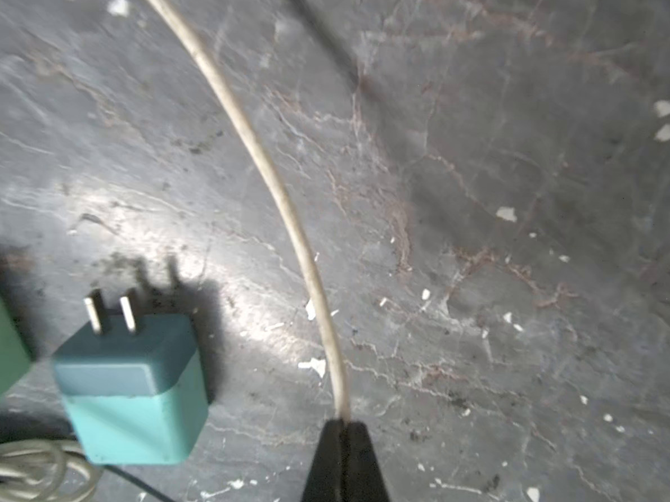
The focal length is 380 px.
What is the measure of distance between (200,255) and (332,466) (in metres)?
0.087

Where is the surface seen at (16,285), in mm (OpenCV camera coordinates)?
(-123, 12, 153)

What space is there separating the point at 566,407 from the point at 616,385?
0.020 metres

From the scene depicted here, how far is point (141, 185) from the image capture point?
13.2 cm

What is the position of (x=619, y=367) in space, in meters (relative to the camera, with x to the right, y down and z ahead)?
(0.108, 0.041, 0.142)

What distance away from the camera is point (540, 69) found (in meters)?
0.107

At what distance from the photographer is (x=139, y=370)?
12.9cm

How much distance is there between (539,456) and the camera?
0.161 m

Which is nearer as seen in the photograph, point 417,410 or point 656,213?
point 656,213

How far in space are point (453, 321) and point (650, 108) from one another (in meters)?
0.089

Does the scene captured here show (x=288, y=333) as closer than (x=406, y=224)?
No

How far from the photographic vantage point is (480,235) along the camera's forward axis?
128 mm

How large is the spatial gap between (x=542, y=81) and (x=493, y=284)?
0.064 m

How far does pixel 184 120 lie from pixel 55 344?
10.7 centimetres

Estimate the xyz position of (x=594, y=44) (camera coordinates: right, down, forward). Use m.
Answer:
(0.076, -0.056, 0.103)

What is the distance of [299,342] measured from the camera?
5.92 inches

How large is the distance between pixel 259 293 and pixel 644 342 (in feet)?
0.472

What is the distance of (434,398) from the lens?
0.155 metres

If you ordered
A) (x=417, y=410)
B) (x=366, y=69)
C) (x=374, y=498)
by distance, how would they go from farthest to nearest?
(x=417, y=410) → (x=366, y=69) → (x=374, y=498)

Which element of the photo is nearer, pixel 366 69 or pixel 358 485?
pixel 358 485

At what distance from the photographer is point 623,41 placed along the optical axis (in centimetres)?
10.2

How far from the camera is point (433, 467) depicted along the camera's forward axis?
168mm

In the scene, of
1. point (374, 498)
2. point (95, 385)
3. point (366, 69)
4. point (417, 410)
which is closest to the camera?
point (374, 498)
